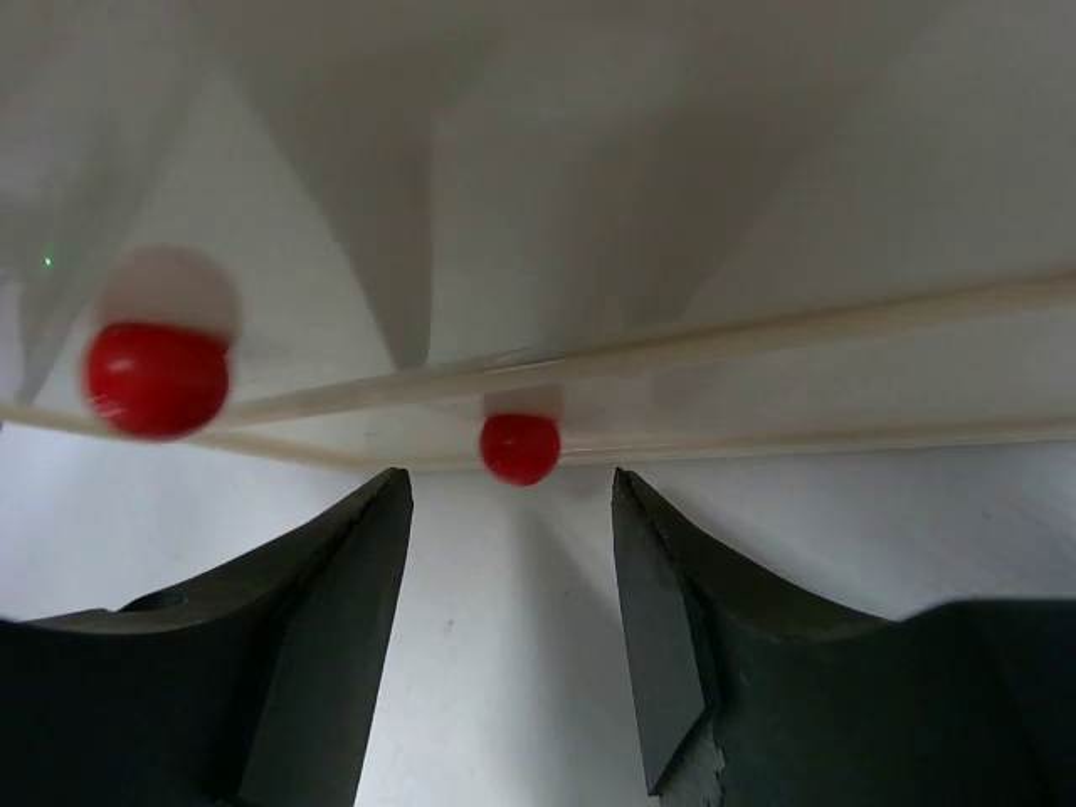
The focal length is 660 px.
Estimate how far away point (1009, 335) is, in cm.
8.0
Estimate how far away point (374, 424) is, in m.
0.17
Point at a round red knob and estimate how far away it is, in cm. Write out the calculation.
Pixel: (155, 379)
Opposite edges: (156, 325), (156, 439)
Apparent size = 439 - 325 = 114 px
Real size ≈ 1.6 cm
Distance from the camera = focal length × real size / apparent size = 660 × 1.6 / 114 = 9.3 cm
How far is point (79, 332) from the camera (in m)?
0.10
